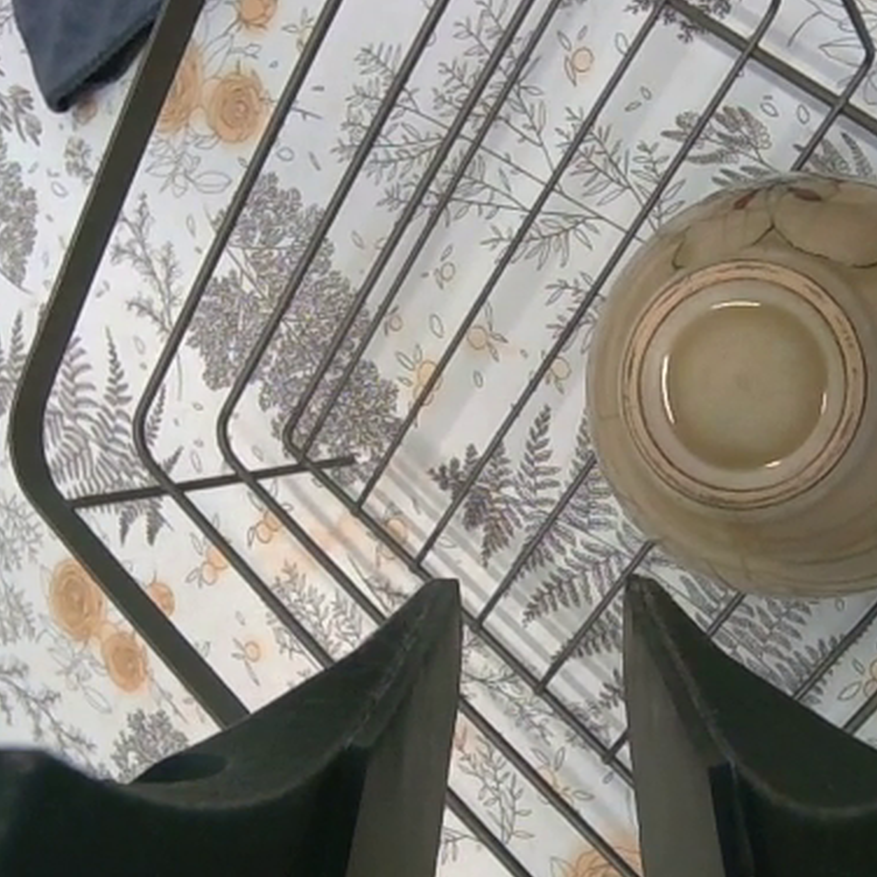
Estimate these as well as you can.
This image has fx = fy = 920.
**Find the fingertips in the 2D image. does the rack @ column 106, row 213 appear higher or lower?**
higher

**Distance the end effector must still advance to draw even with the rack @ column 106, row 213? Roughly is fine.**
about 0.13 m

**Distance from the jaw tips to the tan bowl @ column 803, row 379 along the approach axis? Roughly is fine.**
about 0.06 m

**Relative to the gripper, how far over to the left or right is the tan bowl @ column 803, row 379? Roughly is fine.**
right 0.05 m

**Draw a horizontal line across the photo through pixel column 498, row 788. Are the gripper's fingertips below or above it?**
above

